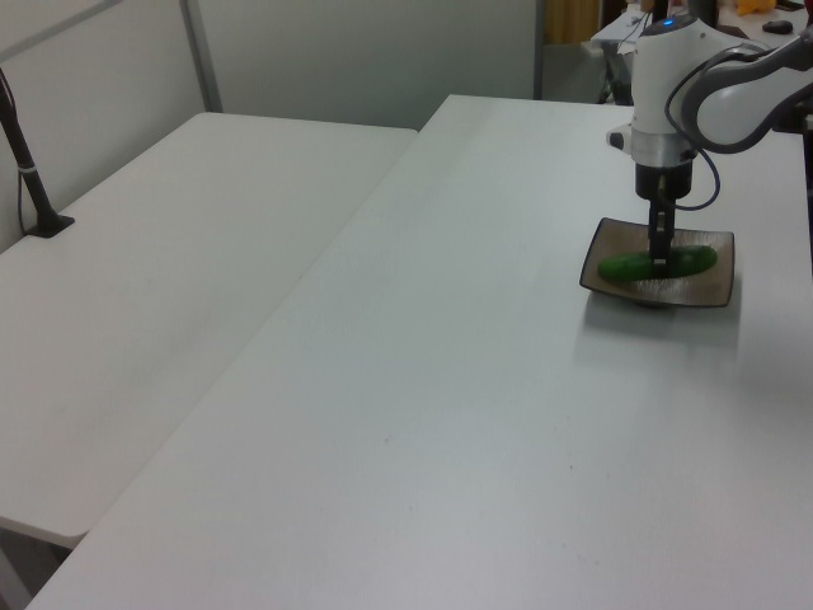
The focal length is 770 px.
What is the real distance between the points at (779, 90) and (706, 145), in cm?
9.6
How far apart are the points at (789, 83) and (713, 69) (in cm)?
9.4
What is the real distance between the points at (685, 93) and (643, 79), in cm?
5.5
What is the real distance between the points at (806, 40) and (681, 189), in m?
0.269
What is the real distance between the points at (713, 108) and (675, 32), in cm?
12.8
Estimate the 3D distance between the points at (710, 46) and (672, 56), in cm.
4.7
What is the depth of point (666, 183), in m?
1.050
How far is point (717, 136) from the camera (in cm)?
89.3
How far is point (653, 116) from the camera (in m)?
1.003
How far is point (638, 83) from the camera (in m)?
0.995
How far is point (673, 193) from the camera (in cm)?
105.8
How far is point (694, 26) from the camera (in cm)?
94.5
